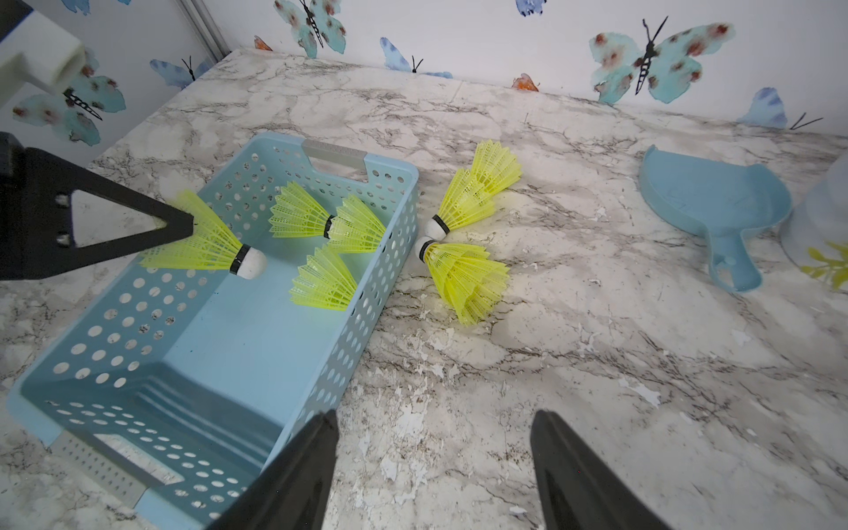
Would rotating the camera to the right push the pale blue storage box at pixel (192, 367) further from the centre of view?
yes
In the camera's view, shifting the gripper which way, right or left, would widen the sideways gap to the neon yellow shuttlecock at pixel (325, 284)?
right
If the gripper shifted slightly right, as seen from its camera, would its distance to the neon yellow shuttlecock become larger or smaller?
larger
